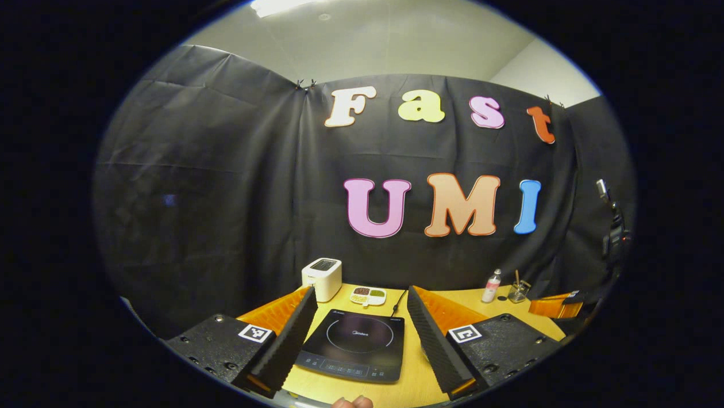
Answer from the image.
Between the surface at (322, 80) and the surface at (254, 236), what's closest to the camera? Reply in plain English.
The surface at (254, 236), it seems.
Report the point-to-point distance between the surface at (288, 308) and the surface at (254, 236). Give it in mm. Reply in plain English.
approx 736 mm
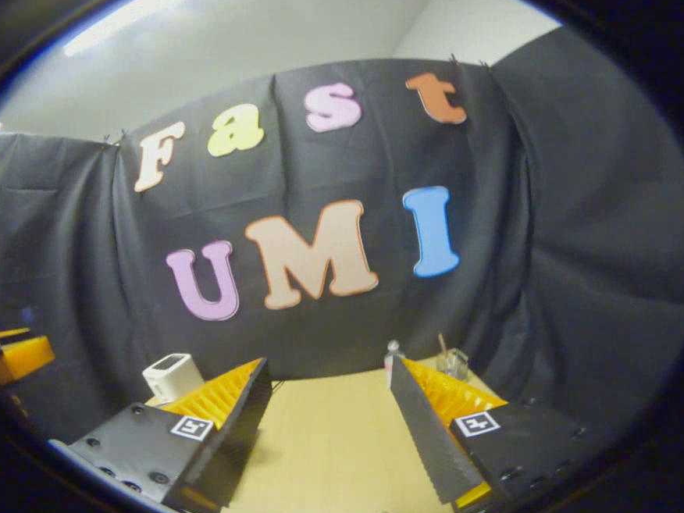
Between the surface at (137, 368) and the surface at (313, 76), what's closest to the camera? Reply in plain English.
The surface at (137, 368), it seems.
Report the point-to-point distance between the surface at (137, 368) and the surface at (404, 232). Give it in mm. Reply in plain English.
approx 1178 mm
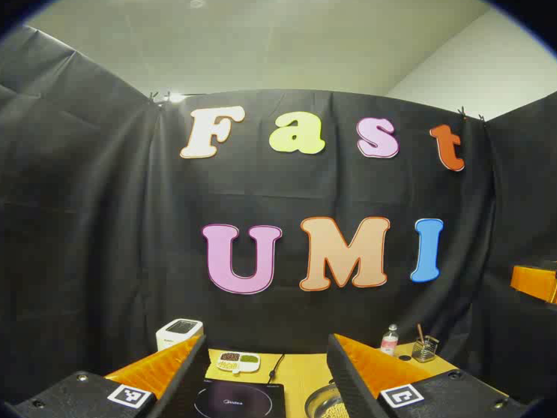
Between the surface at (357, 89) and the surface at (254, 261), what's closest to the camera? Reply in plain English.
The surface at (254, 261), it seems.
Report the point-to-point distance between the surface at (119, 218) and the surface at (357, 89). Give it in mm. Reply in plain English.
approx 2130 mm
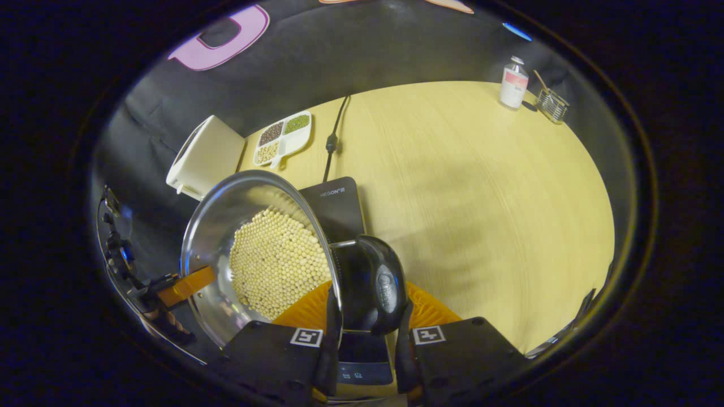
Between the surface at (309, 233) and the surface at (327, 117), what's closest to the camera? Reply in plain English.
The surface at (309, 233), it seems.
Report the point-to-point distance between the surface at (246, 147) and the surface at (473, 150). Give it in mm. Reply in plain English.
approx 542 mm
